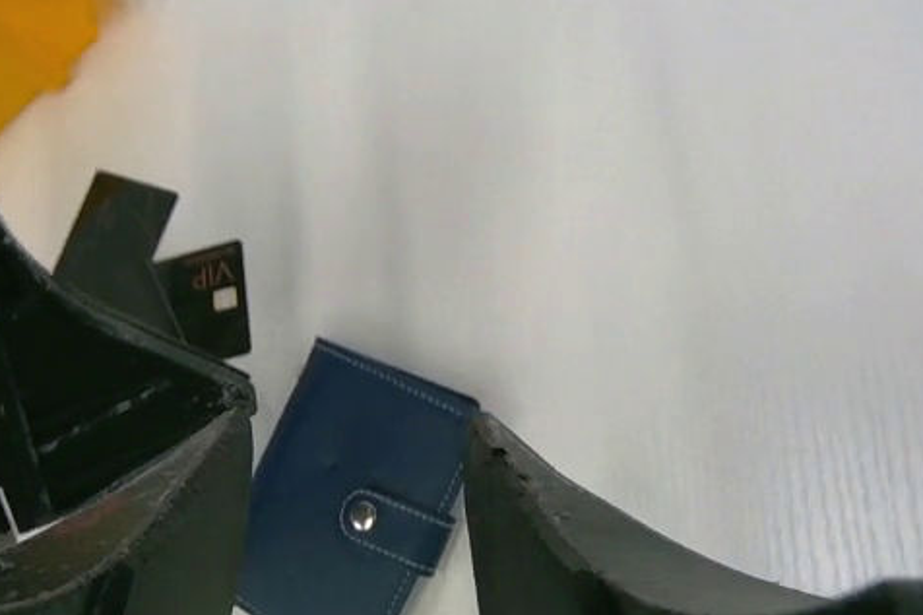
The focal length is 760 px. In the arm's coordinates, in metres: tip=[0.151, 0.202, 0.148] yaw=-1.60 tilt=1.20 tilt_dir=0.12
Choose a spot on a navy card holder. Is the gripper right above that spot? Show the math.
Navy card holder: pixel (357, 487)
Spot straight below the gripper: (495, 491)
Offset right in the image ≈ -0.048 m
Offset up in the image ≈ 0.001 m
Image right, in the arm's axes = (cos(yaw), sin(yaw)) = (cos(-1.60), sin(-1.60)) = (-0.029, -1.000)
Image up, in the arm's axes = (-sin(yaw), cos(yaw)) = (1.000, -0.029)
Move = offset right × image right + offset up × image up = -0.048 × (-0.029, -1.000) + 0.001 × (1.000, -0.029) = (0.002, 0.048) m
Goal = tip + move = (0.151, 0.202) + (0.002, 0.048) = (0.153, 0.250) m
Distance to move = √(0.002² + 0.048²) = 0.048 m
Lined up (within 0.02 m)? 0.048 ≥ 0.02, so no
